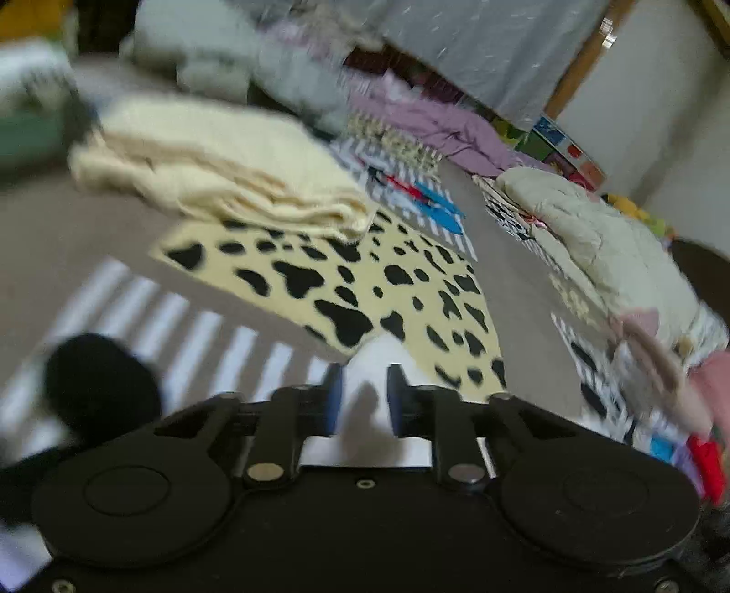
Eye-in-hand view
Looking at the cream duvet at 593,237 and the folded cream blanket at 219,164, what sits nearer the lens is the folded cream blanket.
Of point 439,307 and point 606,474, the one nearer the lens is point 606,474.
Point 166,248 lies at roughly 0.19 m from the camera.
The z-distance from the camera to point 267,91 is 0.47 m.
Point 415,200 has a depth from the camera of 0.51 m.
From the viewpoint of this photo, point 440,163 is 0.88 m away.
